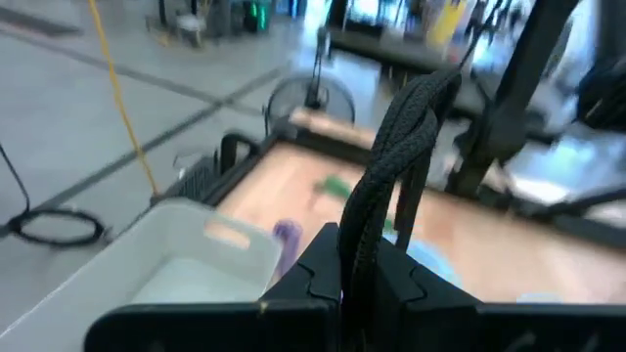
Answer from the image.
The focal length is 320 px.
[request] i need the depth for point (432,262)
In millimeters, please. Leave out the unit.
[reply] 413
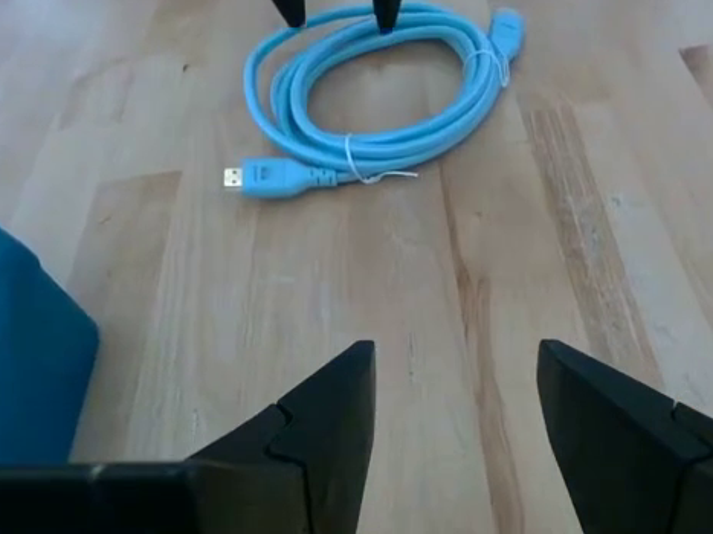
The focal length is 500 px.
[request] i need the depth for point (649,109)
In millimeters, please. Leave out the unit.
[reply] 239
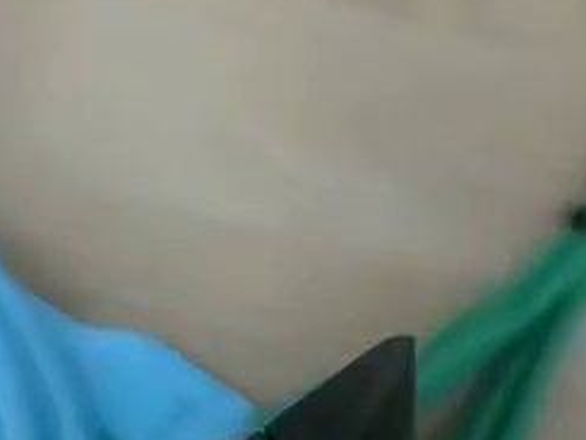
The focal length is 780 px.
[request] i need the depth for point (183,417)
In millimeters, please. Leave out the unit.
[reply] 145
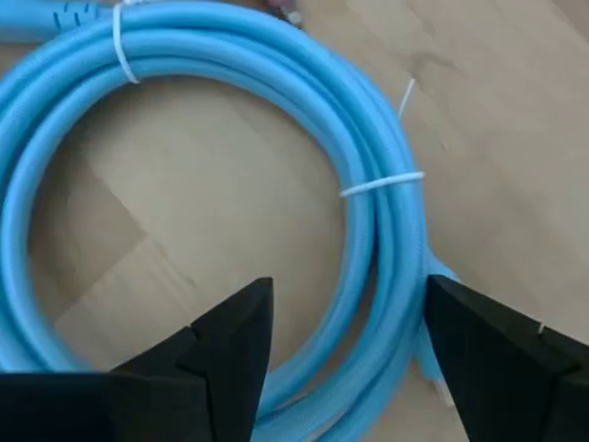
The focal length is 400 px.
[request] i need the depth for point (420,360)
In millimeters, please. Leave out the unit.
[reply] 114
